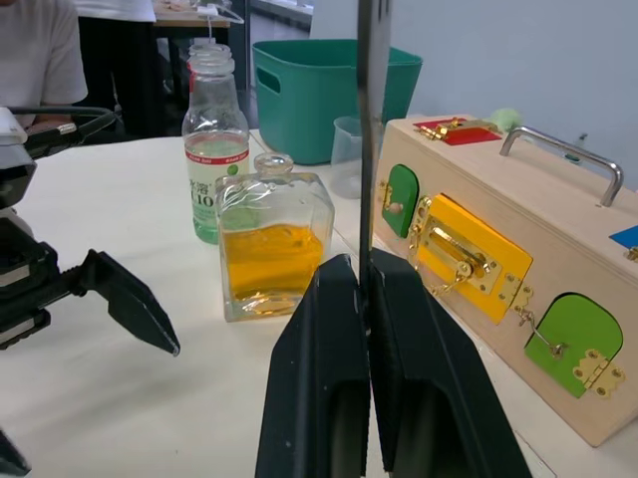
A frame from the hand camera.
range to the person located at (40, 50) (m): 0.855
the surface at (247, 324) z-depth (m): 0.343
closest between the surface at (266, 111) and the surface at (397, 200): surface at (397, 200)
